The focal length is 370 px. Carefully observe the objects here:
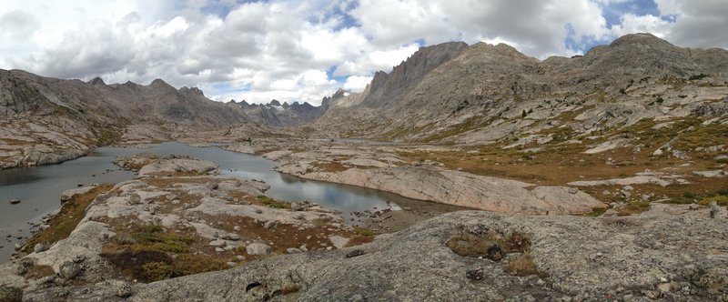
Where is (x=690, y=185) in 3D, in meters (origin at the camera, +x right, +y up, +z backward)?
(49.87, -5.22, -56.59)

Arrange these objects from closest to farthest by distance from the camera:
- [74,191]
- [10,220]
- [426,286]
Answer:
[426,286] → [10,220] → [74,191]

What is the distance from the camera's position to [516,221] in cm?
1952

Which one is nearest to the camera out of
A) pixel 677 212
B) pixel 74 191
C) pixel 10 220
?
pixel 677 212

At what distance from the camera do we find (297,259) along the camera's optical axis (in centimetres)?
1955

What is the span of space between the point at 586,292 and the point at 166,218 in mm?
45121

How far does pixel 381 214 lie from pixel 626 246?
1939 inches

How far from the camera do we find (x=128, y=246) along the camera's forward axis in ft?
92.8

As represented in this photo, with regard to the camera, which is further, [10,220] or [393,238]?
[10,220]

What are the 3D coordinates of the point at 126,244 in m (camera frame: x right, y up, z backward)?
(-19.56, -7.70, -30.55)

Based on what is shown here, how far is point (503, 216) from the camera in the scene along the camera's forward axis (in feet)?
69.9

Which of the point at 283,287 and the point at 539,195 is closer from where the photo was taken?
the point at 283,287

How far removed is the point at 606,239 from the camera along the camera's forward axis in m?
16.1

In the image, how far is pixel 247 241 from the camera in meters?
41.1

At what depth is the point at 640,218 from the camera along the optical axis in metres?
18.9

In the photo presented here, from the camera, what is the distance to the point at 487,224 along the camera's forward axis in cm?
1978

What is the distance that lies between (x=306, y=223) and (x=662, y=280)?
41.5 meters

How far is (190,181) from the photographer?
73438 mm

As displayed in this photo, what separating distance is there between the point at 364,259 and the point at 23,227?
58160 mm

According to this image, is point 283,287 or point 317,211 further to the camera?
point 317,211

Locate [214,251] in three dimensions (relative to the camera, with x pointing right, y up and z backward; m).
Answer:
(-14.74, -9.90, -36.47)

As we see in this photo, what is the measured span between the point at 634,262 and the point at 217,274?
64.4 ft

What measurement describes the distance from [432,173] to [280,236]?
4306 centimetres
